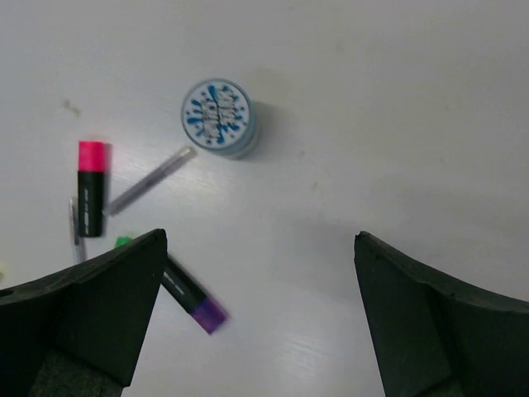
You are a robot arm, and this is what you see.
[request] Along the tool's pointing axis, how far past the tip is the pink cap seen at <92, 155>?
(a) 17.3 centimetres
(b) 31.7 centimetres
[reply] (a)
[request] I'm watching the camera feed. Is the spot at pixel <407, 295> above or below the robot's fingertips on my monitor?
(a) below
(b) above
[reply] (a)
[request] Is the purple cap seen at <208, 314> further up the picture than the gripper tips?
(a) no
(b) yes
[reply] (a)
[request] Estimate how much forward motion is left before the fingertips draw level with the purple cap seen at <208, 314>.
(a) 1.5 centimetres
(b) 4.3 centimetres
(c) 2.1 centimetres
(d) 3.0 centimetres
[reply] (b)
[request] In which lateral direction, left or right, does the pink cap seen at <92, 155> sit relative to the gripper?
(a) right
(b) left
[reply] (b)
